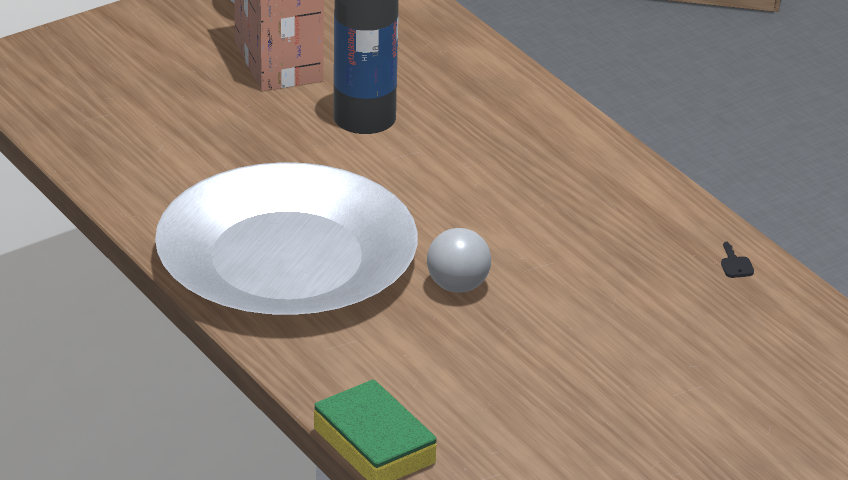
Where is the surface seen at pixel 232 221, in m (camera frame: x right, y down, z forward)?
(-0.173, -0.017, 2.683)

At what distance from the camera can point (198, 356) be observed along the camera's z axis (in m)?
3.462

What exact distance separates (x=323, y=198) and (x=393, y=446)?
0.380 meters

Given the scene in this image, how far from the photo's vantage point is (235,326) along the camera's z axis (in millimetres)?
2564

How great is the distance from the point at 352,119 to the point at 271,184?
133mm

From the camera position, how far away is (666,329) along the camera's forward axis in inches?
101.40

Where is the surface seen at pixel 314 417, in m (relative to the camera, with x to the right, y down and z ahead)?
(-0.090, 0.146, 2.444)

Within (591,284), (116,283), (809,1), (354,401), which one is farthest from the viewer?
(809,1)

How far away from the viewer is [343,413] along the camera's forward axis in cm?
242.7

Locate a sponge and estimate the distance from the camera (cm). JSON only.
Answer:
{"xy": [375, 432], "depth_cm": 240.8}

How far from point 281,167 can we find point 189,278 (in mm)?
184

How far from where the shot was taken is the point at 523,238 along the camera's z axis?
2681 millimetres

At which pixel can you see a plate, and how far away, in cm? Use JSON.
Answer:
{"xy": [286, 238], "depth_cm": 266.6}

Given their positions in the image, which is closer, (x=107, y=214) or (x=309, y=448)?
(x=309, y=448)

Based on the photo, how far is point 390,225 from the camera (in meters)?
2.665

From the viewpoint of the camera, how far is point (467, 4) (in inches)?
190.68

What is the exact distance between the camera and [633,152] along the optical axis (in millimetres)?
2799

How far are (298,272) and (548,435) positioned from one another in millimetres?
304

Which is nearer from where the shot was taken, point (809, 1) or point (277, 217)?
point (277, 217)
